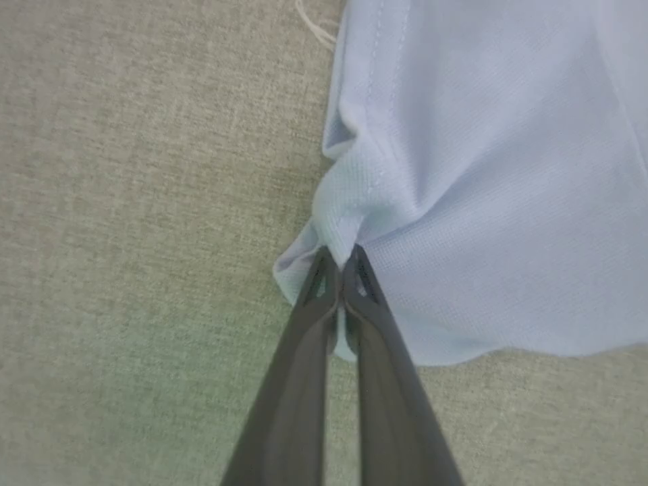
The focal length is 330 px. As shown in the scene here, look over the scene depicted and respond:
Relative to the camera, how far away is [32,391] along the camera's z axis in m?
0.102

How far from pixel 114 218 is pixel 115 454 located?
0.076m

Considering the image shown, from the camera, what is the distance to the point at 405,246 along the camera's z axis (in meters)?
0.100

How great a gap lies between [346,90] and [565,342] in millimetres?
109

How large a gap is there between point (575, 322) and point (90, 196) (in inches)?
6.26

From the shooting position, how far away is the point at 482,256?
102mm

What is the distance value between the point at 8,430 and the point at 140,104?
11.3 cm

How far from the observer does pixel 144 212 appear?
99mm

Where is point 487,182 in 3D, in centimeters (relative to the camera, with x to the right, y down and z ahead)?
(5.1, -1.9, 10.1)

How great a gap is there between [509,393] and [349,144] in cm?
9.6

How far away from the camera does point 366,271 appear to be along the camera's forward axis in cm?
8.9

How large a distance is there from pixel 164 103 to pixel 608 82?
0.142 meters

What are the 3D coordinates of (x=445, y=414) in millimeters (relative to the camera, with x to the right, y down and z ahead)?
(40, 56, 108)

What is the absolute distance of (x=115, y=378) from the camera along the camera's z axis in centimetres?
10.3

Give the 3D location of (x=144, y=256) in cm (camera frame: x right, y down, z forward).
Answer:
(-5.4, 0.4, 10.0)

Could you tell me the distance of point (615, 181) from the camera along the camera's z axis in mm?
104

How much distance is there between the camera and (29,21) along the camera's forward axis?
9.6 centimetres

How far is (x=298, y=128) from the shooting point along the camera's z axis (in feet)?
0.326
